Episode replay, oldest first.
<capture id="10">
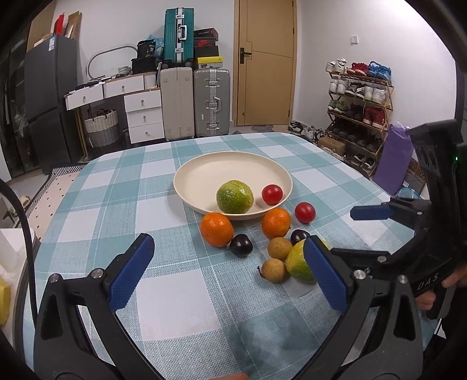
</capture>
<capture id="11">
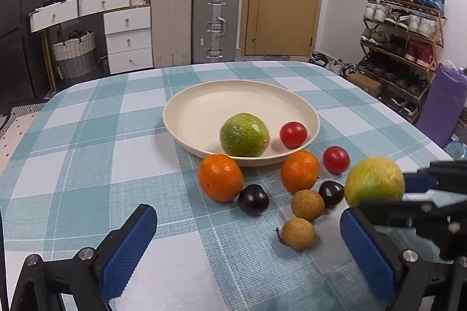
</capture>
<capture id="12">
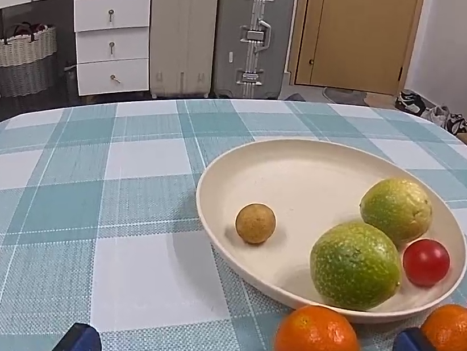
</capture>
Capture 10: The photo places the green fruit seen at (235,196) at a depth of two hundred twenty-three millimetres.
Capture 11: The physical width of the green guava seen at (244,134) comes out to forty-eight millimetres.
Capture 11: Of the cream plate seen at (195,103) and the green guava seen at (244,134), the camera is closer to the green guava.
